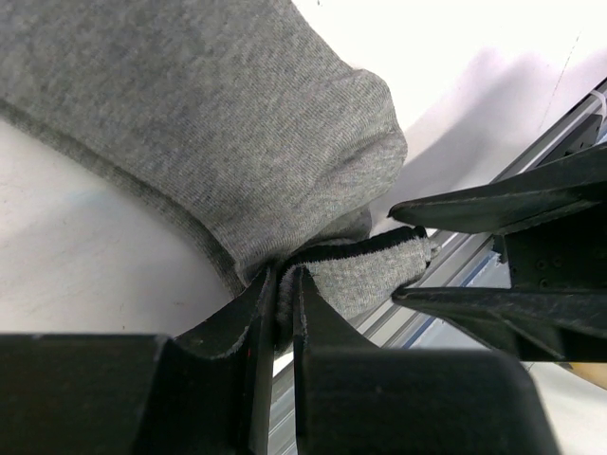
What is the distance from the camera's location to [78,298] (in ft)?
0.372

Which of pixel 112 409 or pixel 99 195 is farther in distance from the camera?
pixel 99 195

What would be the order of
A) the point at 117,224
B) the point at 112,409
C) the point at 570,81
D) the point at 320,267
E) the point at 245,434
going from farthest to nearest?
1. the point at 570,81
2. the point at 320,267
3. the point at 117,224
4. the point at 245,434
5. the point at 112,409

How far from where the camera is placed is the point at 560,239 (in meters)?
0.175

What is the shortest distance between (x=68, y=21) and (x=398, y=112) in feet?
0.461

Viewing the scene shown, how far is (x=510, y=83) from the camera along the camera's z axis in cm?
25.1

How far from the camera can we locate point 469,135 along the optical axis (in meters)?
0.239

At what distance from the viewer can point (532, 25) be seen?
0.791 feet

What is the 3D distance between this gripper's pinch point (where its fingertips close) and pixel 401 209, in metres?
0.061

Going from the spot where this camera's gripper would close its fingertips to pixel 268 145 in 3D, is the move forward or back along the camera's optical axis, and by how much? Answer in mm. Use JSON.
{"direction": "back", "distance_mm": 18}

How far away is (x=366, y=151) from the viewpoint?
15.4 cm

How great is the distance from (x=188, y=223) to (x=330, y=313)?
0.198 ft

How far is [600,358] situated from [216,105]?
174 mm

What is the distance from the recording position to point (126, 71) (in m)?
0.100

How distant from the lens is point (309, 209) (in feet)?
0.473

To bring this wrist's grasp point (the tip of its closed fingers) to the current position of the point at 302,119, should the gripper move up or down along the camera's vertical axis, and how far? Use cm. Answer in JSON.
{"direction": "up", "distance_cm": 5.8}

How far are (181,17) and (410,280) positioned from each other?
0.413ft

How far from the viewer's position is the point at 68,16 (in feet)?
0.290

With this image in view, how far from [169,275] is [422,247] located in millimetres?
100

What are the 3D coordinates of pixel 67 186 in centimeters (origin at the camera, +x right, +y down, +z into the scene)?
(-6.4, -1.2, 10.1)

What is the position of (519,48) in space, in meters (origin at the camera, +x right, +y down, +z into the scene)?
(0.143, -0.119, 0.241)

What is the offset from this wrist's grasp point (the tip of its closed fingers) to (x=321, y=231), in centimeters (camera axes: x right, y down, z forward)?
(1.4, -1.7, 1.0)

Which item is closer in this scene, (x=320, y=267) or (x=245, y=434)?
(x=245, y=434)

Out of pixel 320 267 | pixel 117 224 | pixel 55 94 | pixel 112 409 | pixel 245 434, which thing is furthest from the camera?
pixel 320 267

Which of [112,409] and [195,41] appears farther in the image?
[195,41]

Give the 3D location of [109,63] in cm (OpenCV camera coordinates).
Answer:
(-5.1, -4.4, 9.7)

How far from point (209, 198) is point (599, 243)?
0.165m
